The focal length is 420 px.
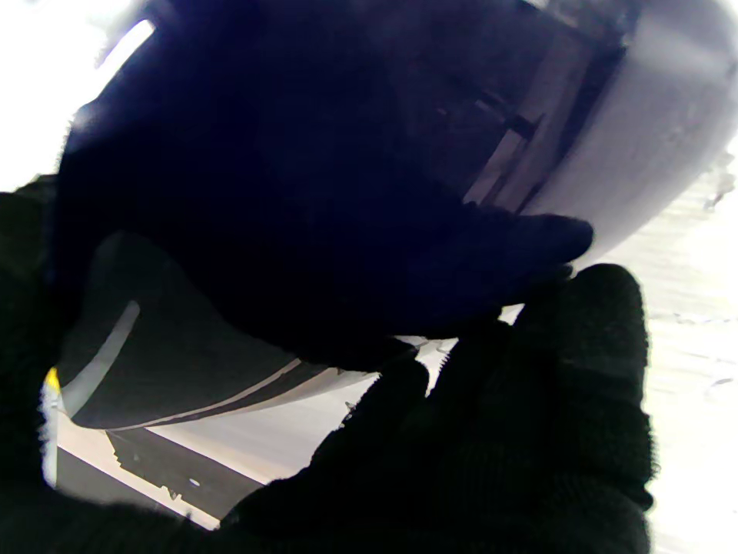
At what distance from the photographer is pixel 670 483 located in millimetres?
220

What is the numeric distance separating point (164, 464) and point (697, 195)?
544 millimetres

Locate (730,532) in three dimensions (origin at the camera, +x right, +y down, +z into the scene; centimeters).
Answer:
(19.2, 13.6, 23.6)

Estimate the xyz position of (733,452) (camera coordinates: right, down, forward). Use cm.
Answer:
(15.4, 7.5, 19.0)

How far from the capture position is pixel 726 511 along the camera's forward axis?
223 mm

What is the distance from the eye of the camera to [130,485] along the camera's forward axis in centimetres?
47.5

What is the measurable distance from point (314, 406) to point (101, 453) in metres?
0.392

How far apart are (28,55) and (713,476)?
343mm

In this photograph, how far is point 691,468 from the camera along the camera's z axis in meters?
0.207

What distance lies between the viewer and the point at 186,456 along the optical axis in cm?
47.4

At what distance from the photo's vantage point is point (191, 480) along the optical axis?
1.511ft

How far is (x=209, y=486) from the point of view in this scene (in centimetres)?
45.4

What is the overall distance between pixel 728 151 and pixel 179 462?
0.539 meters

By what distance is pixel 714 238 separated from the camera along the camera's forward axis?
128mm

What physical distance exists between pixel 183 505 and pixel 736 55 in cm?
54.6

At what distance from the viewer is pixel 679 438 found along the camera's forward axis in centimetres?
19.3

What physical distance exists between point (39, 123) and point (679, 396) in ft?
0.947

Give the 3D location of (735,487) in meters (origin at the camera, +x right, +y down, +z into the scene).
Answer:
(0.169, 0.098, 0.207)
